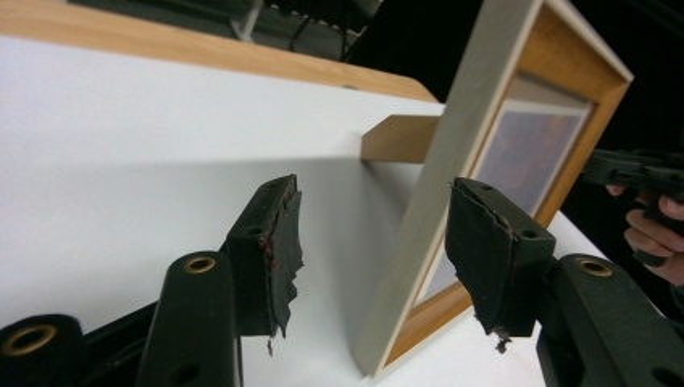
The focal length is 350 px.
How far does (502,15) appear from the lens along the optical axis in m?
0.139

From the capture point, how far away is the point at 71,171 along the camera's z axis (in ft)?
0.636

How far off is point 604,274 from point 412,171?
33.9cm

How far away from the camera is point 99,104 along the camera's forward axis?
0.770ft

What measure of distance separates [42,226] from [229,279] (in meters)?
0.163

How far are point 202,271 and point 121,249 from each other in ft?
0.478

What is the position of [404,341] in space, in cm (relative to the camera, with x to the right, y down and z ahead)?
(3.8, 9.0, 21.4)

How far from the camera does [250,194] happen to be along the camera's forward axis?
0.252m

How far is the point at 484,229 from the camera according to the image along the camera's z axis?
0.273 feet

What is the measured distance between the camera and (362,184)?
33.2 cm

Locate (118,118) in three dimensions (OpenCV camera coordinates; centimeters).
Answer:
(-15.1, -5.1, 23.5)

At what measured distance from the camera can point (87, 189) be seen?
192 mm

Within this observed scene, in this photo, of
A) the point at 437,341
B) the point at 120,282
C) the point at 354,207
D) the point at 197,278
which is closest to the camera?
the point at 197,278

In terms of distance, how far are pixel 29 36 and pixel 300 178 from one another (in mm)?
228

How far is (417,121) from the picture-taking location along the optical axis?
304 mm

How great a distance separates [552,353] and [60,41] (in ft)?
1.208

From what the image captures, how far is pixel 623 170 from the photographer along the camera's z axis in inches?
12.28

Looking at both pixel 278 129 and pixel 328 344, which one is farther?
pixel 278 129

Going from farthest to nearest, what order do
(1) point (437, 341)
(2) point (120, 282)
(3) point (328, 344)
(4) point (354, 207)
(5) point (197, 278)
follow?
1. (4) point (354, 207)
2. (1) point (437, 341)
3. (3) point (328, 344)
4. (2) point (120, 282)
5. (5) point (197, 278)

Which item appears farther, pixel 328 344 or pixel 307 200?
pixel 307 200

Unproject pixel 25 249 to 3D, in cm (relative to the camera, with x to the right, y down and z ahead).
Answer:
(-14.5, 2.5, 15.9)

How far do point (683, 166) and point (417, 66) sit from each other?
1.137 m

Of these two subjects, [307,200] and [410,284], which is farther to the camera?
[307,200]
